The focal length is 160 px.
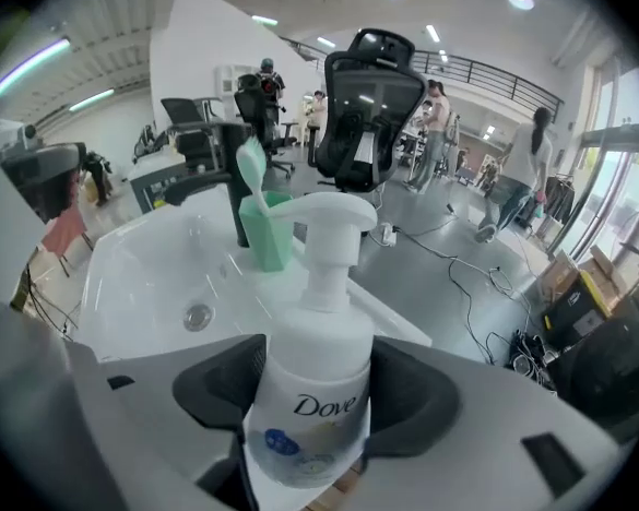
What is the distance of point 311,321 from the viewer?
67 millimetres

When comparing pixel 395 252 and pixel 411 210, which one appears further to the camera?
pixel 411 210

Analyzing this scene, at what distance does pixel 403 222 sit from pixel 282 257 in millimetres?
1561

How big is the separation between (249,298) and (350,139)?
0.96 m

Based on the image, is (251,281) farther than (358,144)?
No

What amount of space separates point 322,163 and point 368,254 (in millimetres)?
647

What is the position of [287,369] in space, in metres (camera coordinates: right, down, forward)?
(-0.014, 0.051, 0.065)

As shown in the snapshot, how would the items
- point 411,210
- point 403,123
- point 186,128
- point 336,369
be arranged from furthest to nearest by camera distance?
point 411,210
point 403,123
point 186,128
point 336,369

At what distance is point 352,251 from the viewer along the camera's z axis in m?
0.07

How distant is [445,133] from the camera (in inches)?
60.56

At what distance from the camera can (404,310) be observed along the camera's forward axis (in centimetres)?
81.3

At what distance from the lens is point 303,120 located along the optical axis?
3.87m

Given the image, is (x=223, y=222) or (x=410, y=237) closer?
(x=223, y=222)

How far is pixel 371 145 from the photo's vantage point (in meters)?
0.79

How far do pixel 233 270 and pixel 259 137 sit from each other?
6.618 ft

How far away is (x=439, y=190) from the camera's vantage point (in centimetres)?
270.6

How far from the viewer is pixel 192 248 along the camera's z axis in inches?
10.66

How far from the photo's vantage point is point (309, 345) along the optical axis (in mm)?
63

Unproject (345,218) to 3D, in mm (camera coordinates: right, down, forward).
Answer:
(11, -15, 68)

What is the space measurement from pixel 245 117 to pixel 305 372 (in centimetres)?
230.6

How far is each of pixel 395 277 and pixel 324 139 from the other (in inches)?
36.60

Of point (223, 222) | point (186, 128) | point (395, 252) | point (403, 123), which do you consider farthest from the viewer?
point (395, 252)

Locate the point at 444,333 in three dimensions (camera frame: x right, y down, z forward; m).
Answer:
(0.675, 0.421, 0.729)
